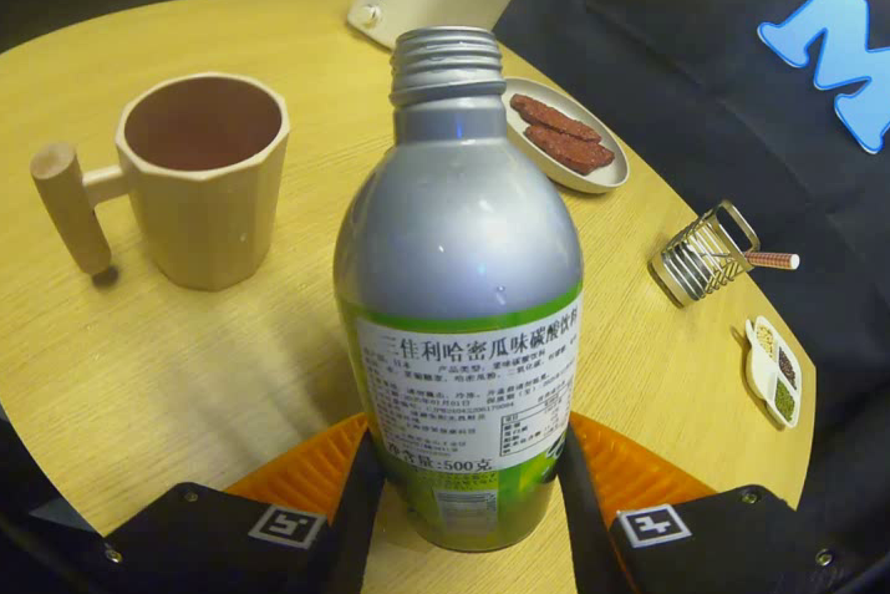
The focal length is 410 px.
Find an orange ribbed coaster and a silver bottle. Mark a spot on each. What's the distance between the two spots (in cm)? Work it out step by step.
Orange ribbed coaster: at (304, 472), depth ≈ 9.5 cm
Silver bottle: at (459, 294), depth ≈ 7.8 cm
Gap in the image plane ≈ 7.8 cm
Depth gap = 9.5 - 7.8 = 1.7 cm
Distance = √(gap in the image plane² + depth gap²) = √(7.8² + 1.7²) = 8.0 cm
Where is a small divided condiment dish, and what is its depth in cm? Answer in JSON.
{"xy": [772, 372], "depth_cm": 36.4}
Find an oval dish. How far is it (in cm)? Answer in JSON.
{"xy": [570, 138], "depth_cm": 44.4}
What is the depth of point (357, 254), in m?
0.084
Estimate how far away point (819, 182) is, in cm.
48.3
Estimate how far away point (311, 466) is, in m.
0.099
